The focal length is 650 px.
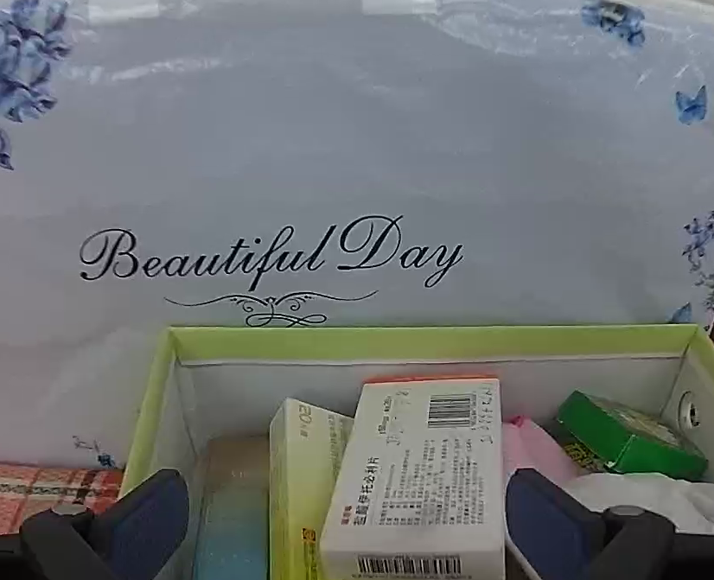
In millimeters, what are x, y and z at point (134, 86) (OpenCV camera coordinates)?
(-89, -83, 239)

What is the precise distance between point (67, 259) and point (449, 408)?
0.187m

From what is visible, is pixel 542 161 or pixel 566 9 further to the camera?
pixel 542 161

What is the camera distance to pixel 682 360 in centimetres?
32.2

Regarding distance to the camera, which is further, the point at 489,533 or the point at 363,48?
the point at 363,48

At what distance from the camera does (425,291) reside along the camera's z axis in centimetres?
29.8

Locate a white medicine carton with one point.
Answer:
[416, 481]

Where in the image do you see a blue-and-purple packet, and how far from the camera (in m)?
[230, 559], 0.266 m

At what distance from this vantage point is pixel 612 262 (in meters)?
0.297

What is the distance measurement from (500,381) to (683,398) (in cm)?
10.7

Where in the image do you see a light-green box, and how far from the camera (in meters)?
(424, 334), 0.304 meters

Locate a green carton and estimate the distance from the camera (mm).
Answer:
(632, 438), 279 mm

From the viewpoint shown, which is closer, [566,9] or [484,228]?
[566,9]

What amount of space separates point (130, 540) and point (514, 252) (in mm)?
225

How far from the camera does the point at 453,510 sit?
0.225 metres

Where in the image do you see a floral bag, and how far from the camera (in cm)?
(269, 153), 25.9 cm

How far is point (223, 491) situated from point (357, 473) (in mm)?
93

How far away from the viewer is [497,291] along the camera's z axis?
0.301 metres

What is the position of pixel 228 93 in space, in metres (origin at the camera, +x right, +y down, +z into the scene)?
(-0.051, -0.079, 0.245)

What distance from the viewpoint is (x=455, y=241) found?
286 mm

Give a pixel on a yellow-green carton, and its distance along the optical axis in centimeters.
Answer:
(303, 533), 23.8 centimeters

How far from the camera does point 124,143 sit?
9.83 inches

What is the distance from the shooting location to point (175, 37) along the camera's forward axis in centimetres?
23.2
